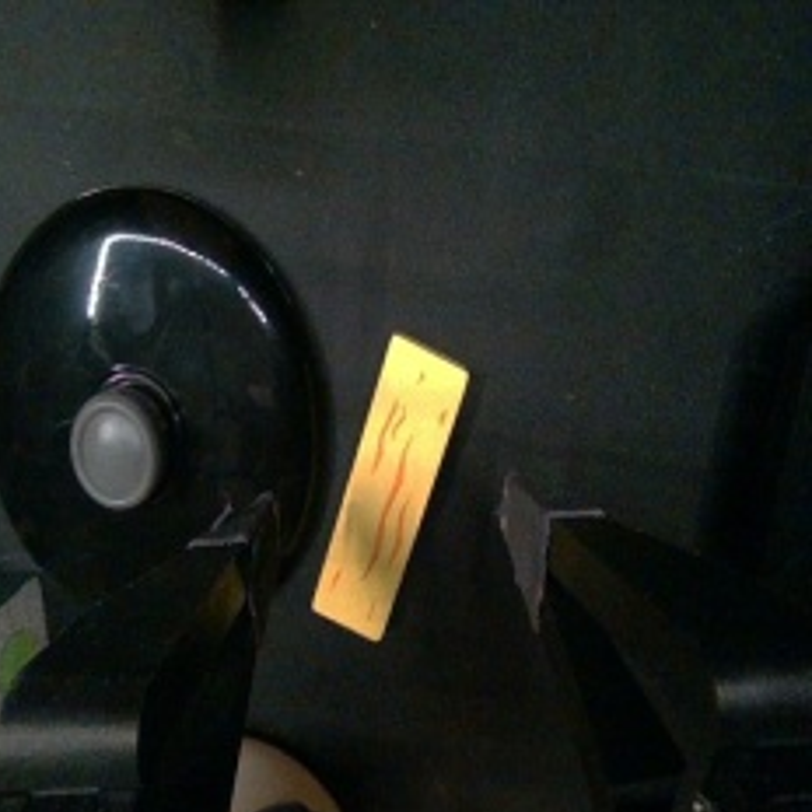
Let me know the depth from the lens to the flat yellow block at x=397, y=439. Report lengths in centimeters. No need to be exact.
In camera coordinates, the flat yellow block at x=397, y=439 has a depth of 18cm.
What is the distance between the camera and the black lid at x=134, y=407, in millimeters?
Along the camera's viewing axis, the black lid at x=134, y=407 is 155mm out.
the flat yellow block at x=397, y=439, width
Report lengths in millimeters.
The flat yellow block at x=397, y=439 measures 25mm across.
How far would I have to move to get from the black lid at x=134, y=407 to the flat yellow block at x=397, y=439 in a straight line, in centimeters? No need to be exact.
The estimated distance from the flat yellow block at x=397, y=439 to the black lid at x=134, y=407 is 8cm.
